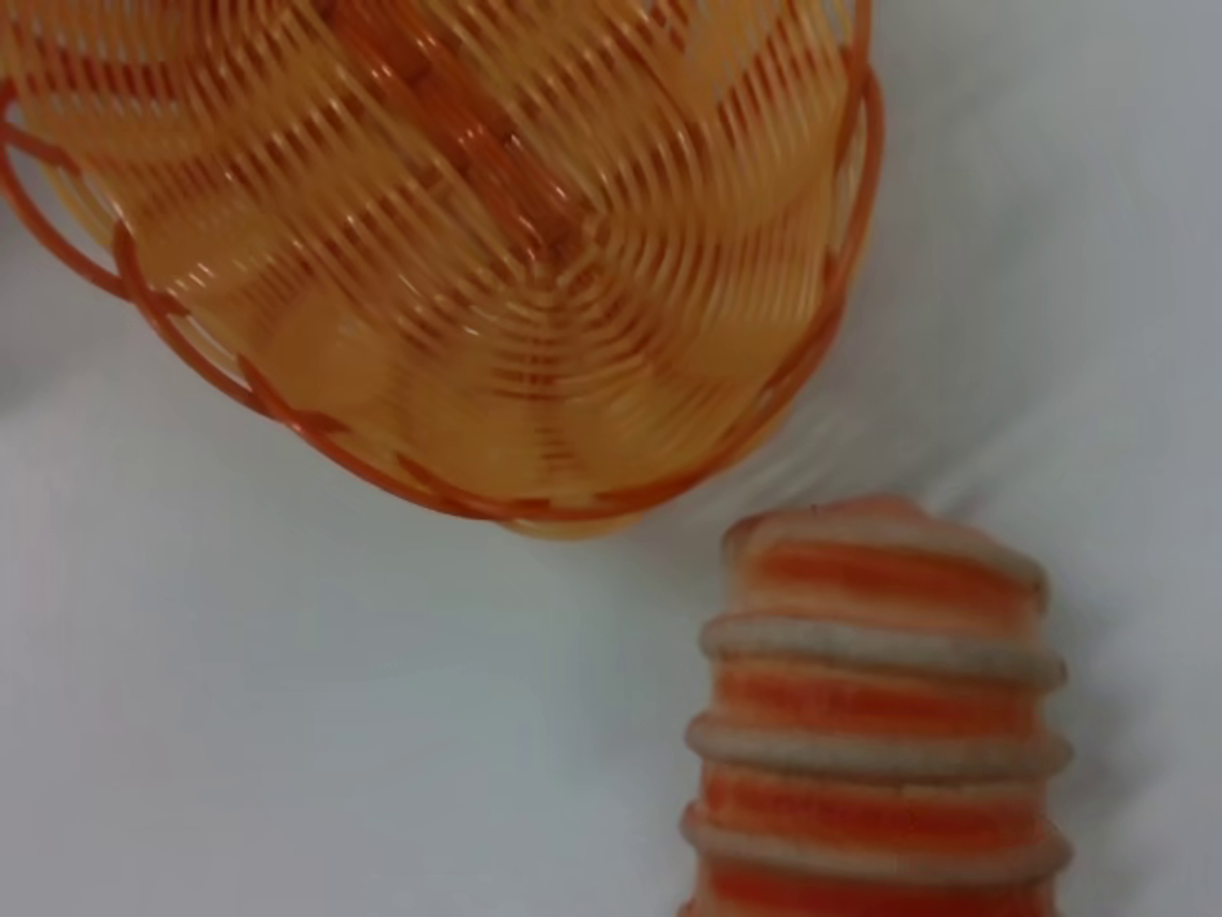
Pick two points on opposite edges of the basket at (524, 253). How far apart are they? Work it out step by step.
True span ≈ 11.8 cm
Opposite edges: (71, 268), (854, 268)
Span in pixels = 854 - 71 = 783 px
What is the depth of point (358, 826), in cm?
21.0
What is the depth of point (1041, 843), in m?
0.17
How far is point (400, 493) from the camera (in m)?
0.18
